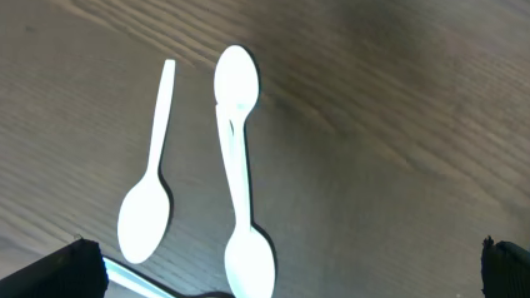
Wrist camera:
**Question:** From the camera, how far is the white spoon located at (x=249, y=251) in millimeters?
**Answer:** Its depth is about 324mm.

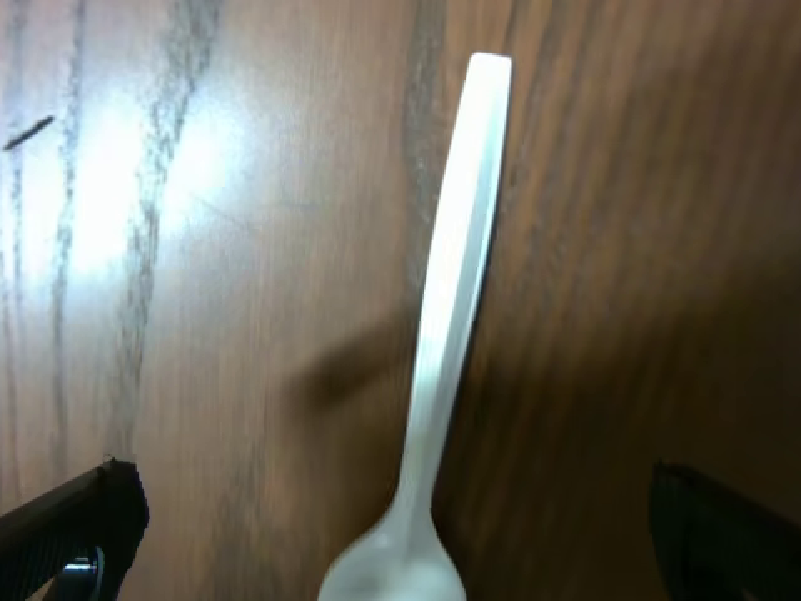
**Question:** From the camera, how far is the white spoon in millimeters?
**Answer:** Its depth is about 136mm.

